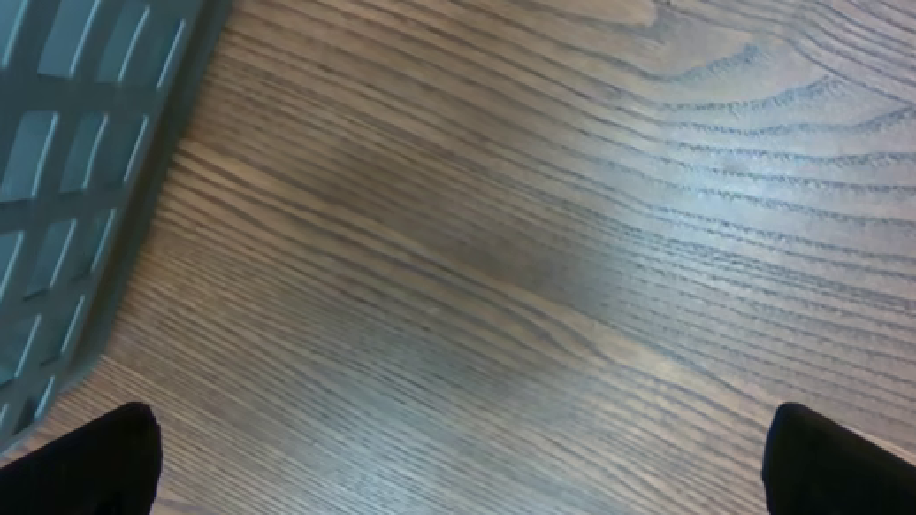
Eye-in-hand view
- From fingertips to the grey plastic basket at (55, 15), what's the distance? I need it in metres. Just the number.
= 0.143
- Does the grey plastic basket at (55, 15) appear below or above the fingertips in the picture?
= above
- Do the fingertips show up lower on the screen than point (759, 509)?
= no
